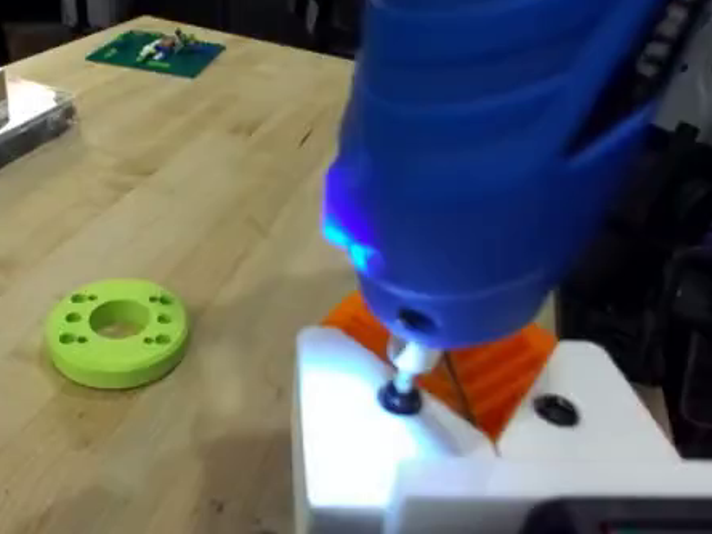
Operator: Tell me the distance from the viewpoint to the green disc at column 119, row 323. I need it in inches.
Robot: About 15.6 inches.
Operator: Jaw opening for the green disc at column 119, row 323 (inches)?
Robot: About 3.4 inches.
